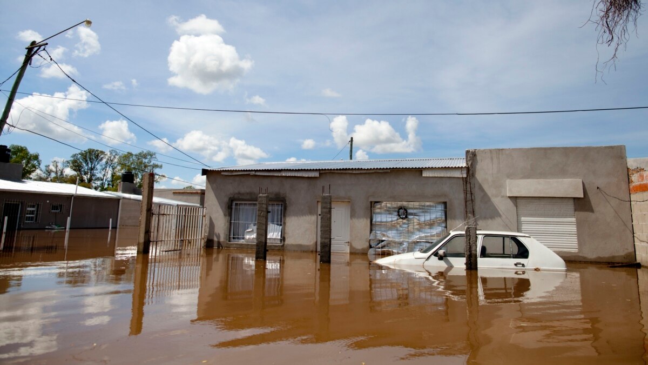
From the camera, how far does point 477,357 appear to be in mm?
3805

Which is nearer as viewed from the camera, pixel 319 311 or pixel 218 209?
pixel 319 311

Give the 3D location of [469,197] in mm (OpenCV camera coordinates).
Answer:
(5082, 509, 13438)

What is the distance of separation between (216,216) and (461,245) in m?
9.83

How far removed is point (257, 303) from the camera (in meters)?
6.02

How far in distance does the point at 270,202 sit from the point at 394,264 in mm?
6758

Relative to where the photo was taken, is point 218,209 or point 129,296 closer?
point 129,296

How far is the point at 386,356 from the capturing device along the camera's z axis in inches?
152

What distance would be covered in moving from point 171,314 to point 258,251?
6.21 m

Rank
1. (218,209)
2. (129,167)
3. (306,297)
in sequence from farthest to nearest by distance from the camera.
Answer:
(129,167)
(218,209)
(306,297)

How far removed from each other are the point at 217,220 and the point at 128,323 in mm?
10884

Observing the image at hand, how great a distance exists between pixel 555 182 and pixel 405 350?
37.1 ft

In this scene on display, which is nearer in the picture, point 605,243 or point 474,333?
point 474,333

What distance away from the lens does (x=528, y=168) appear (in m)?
13.2

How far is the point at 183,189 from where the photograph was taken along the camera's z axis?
32500 mm

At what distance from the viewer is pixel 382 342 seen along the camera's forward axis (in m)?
4.25

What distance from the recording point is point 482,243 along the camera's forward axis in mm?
8922

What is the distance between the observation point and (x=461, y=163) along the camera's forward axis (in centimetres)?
1437

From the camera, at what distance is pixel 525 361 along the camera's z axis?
3717 mm

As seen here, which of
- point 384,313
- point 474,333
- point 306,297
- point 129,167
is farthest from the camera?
point 129,167

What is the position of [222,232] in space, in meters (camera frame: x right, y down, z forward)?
(-4.05, 1.98, 15.31)

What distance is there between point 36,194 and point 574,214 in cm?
2837

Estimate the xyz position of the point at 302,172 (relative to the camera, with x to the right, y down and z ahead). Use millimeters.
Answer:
(-824, -396, 14859)
